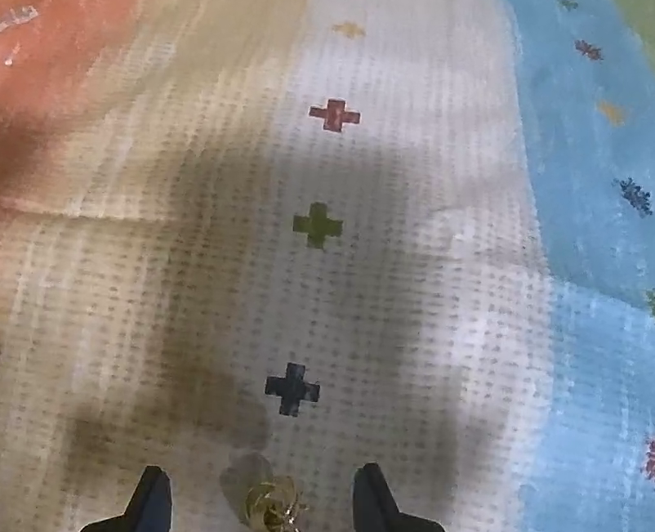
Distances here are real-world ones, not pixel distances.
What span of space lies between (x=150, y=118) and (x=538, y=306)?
164 millimetres

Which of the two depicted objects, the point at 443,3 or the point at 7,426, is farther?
the point at 443,3

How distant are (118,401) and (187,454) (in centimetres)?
2.8

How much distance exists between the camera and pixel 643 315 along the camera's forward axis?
17.1 cm

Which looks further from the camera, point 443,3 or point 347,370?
point 443,3

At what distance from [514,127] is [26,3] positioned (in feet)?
0.89

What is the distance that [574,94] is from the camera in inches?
9.03

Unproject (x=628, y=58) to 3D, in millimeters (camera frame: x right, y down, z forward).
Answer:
(195, -142, 263)

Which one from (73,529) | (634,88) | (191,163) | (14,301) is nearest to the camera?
(73,529)

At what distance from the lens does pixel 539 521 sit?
0.13 metres

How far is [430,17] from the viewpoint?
0.795 ft

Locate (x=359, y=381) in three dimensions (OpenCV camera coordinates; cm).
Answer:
(1.0, 3.5, 15.0)

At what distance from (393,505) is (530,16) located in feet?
0.94

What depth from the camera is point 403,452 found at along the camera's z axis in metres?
0.14

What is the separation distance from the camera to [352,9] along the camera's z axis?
0.779 ft

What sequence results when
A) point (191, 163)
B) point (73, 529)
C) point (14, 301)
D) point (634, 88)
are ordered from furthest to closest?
point (634, 88), point (191, 163), point (14, 301), point (73, 529)

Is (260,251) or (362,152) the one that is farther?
(362,152)

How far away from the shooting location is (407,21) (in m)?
0.24

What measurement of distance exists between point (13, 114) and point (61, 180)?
0.06 meters

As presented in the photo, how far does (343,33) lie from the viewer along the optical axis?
22.6 centimetres

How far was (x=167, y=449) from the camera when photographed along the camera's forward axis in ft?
0.45

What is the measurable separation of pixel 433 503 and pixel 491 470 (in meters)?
0.02

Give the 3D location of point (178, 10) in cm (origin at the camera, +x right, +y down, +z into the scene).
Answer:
(-7.1, -13.6, 22.9)
